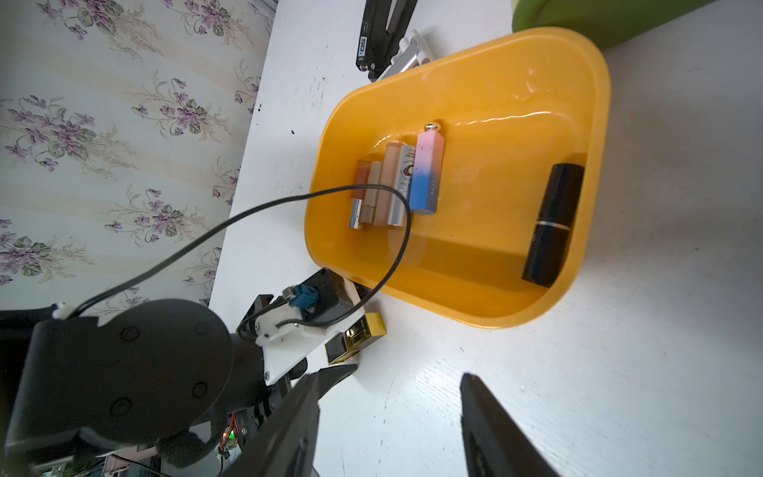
Q1. you're the gripper. is the storage box at (x=594, y=82) less than 4 inches from your fingertips?
A. No
B. Yes
A1. A. No

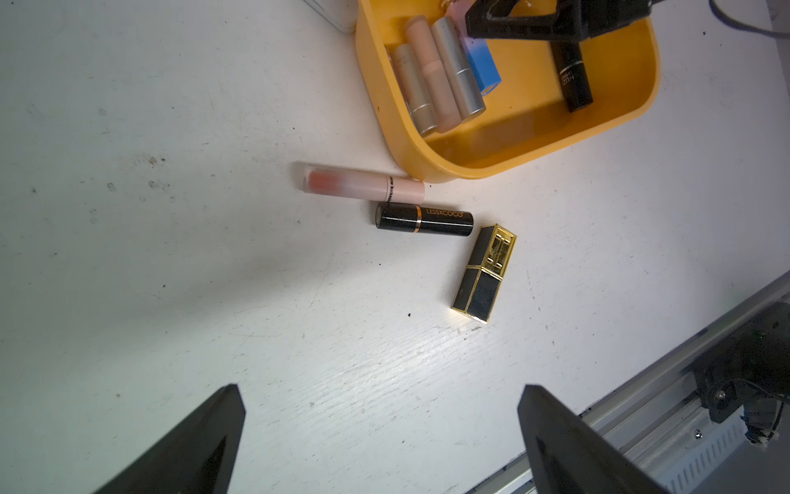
Q2. you're the gripper. is the black lipstick less than 3 inches from your fingertips?
A. No
B. Yes
A2. A. No

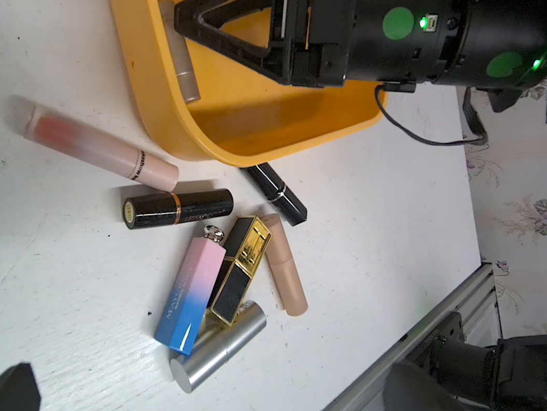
Q3. you're the gripper. is the black lipstick at (x=177, y=208) less than 3 inches from your fingertips?
A. Yes
B. No
A3. B. No

